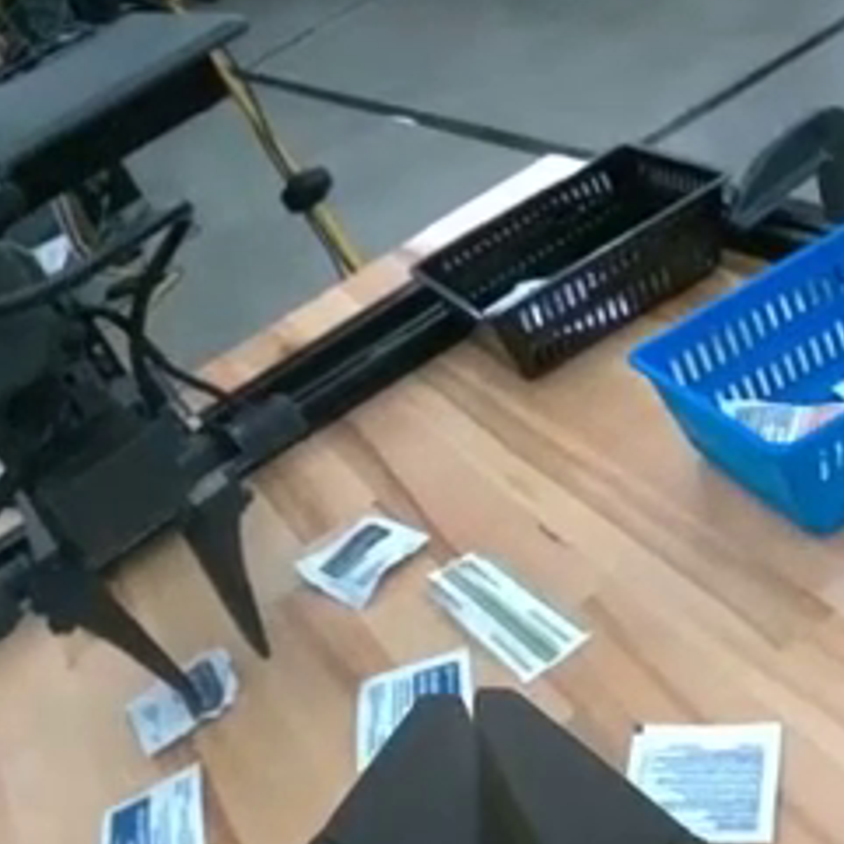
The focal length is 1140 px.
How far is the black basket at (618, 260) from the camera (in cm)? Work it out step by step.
True size ≈ 14.6 cm
Edge pixels: (478, 319), (720, 178)
Apparent size = sqrt((720 - 478)^2 + (319 - 178)^2) = 280 px
Depth = focal length * true size / apparent size = 1140 * 14.6 / 280 = 59.4 cm
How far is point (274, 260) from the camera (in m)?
3.436
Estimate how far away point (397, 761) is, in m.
0.087
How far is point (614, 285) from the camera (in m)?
0.602
